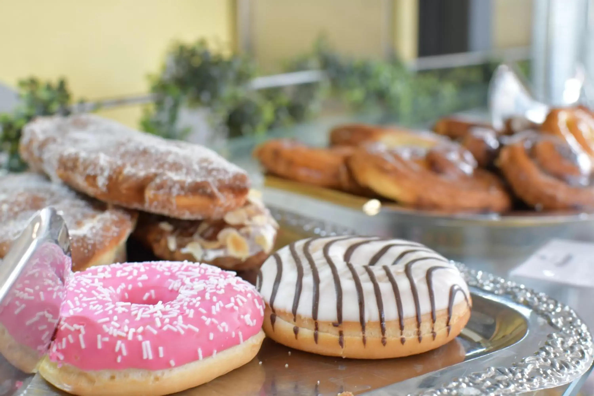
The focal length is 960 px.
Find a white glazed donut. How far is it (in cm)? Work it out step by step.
Location: (362, 297)
Edge pixels: (259, 289), (471, 302)
Size in pixels = √((471 − 259)² + (302 − 289)²) = 212 px
Actual size ≈ 9.3 cm
Depth = focal length × actual size / size in pixels = 960 × 9.3 / 212 = 42.1 cm
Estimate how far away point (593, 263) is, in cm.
55.0
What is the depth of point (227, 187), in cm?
49.3
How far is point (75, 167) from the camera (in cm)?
51.4
